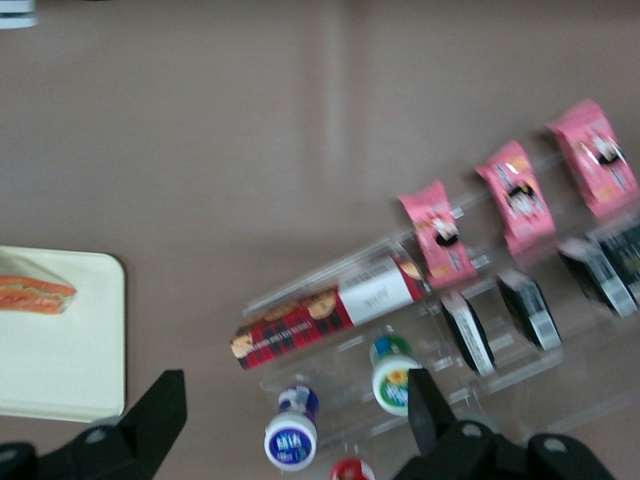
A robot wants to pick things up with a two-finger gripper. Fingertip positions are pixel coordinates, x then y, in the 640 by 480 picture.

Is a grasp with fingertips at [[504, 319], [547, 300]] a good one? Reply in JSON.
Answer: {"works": true}

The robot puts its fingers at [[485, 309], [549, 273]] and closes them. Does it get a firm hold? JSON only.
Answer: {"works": true}

